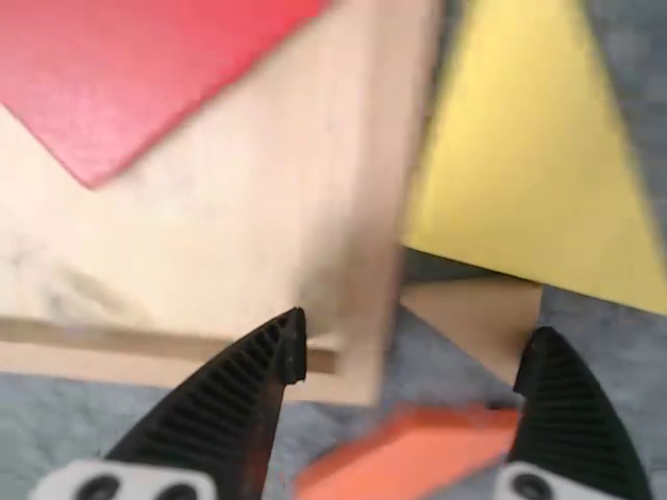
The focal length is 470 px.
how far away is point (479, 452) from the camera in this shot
The depth is 137 millimeters.
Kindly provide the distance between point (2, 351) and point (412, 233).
About 109 millimeters.
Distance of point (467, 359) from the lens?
Estimated at 132 millimeters.
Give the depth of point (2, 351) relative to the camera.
Point (2, 351) sits about 121 millimeters away.
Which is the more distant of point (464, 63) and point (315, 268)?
It's point (315, 268).
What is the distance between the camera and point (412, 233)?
It's 106 millimeters away.
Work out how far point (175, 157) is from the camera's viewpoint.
It's 108 millimeters away.
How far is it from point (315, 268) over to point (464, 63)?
It comes to 58 millimeters.
